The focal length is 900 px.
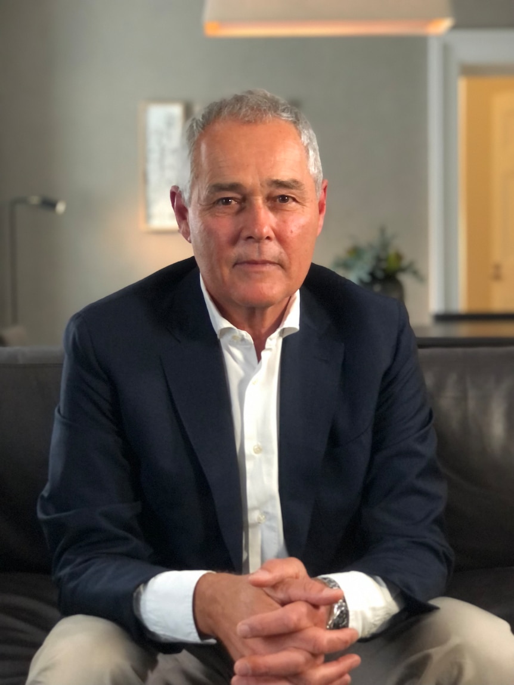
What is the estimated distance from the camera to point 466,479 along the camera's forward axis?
1.76m

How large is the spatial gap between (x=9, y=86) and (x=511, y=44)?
106 inches

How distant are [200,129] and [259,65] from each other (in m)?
3.57

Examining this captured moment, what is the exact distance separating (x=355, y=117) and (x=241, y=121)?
11.7 ft

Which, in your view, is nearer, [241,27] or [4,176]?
[241,27]

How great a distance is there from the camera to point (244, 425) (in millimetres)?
1477

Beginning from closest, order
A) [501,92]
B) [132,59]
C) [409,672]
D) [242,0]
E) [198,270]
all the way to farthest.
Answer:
[409,672]
[198,270]
[242,0]
[132,59]
[501,92]

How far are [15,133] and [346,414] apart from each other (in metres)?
3.85

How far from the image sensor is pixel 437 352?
1.83 metres

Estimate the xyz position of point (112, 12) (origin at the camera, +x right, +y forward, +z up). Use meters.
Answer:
(-0.77, 4.80, 1.76)

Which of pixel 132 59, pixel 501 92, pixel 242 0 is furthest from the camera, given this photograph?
pixel 501 92

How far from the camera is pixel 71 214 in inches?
193

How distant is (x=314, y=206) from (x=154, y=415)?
1.44ft

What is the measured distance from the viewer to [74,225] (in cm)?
490

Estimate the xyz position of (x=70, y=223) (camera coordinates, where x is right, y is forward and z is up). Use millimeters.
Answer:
(-1016, 4906, 648)

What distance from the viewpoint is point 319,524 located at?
1.49m

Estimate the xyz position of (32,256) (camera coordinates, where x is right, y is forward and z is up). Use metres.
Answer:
(-1.22, 4.90, 0.47)

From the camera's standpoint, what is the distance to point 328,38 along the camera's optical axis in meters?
4.86

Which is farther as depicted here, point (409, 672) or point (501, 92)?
point (501, 92)

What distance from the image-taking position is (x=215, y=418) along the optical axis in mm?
1456

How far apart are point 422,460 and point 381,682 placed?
1.15 feet

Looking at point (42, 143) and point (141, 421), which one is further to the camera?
point (42, 143)

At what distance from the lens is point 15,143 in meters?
4.85
